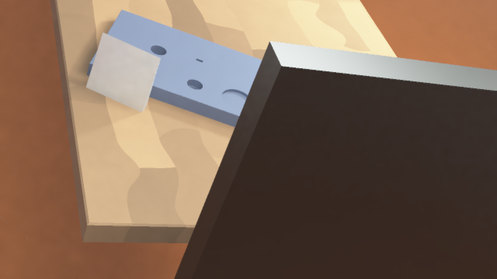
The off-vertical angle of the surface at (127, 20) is 90 deg.
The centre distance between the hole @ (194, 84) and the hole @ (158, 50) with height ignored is 77 mm.
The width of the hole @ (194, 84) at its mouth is 21 mm.
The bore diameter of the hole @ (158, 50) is 22 mm.
